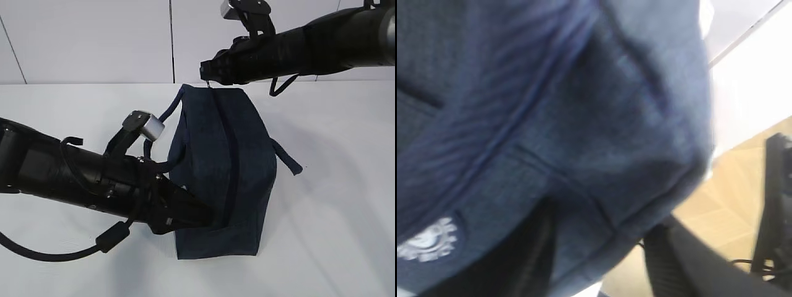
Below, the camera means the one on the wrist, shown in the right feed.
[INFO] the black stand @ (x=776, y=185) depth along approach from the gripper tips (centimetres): 24.0
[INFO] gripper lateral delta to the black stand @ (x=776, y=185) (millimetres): 224 to the right
